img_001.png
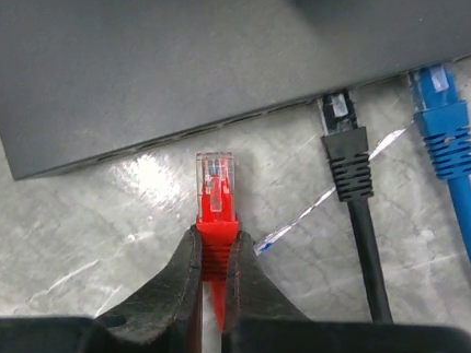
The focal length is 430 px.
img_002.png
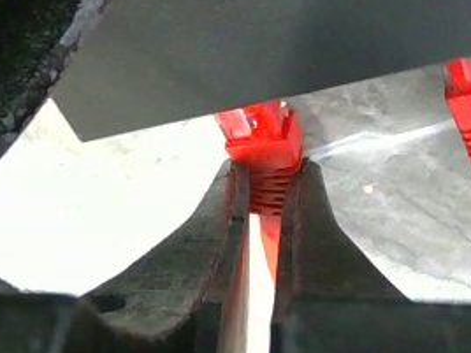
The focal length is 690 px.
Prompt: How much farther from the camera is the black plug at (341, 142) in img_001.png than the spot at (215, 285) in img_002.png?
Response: 4.7 cm

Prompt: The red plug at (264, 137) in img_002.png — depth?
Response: 13.3 cm

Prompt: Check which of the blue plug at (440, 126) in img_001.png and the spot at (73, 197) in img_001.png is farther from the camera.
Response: the spot at (73, 197) in img_001.png

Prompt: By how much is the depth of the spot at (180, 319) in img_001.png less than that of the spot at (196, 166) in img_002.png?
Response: 8.9 cm

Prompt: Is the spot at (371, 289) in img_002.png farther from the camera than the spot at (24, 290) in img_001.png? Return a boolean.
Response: false

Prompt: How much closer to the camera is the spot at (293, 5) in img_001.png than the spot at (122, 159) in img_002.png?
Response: 4.8 cm

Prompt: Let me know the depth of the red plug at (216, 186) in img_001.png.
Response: 13.5 cm

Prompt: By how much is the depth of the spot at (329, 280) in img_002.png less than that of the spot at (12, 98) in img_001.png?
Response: 4.7 cm

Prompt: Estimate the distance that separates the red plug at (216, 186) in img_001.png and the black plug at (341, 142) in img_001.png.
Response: 4.0 cm

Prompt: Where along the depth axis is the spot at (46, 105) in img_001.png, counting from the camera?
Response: 13.0 cm

